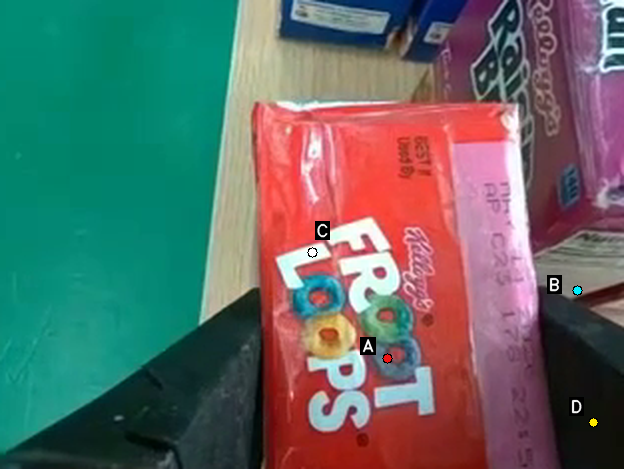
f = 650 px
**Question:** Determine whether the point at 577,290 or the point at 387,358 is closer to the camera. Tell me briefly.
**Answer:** It's the point at 387,358.

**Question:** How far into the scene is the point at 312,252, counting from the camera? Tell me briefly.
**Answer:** That's 9.4 cm.

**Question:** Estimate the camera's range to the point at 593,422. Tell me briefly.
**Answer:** Approximately 8.0 cm.

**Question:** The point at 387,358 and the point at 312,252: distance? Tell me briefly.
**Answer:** It's about 1.8 cm.

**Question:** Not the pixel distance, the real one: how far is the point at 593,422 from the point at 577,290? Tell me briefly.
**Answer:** Around 9.3 cm, point to point.

